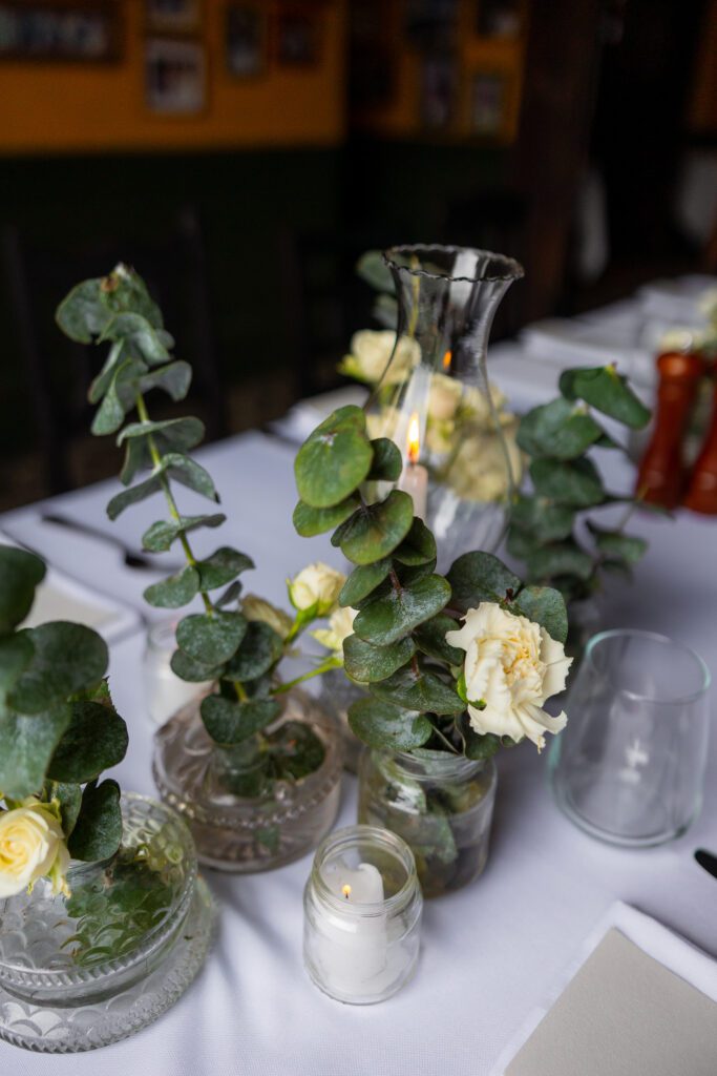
What's the minimum gripper opening that fits around the white pillar candle seen at x=353, y=930?
A) 3.4 cm
B) 1.9 cm
C) 6.3 cm
D) 11.7 cm
A
How much length does the glass vase seen at x=448, y=395 have?
A) 21.1 cm
B) 14.4 cm
A
Okay, and how long is the orange pepper grinder seen at x=670, y=430?
A) 14.0 cm
B) 6.7 cm
A
the glass votive holder seen at x=362, y=915, width
A) 13.3 cm
B) 4.0 cm
C) 8.9 cm
D) 5.9 cm
D
Length of the glass votive holder seen at x=362, y=915 (longest side)?
A) 5.3 cm
B) 16.4 cm
C) 9.3 cm
D) 29.1 cm
C
how big is the cream rose bloom seen at x=510, y=673 lengthwise
A) 3.7 cm
B) 7.5 cm
C) 2.6 cm
D) 5.2 cm
B
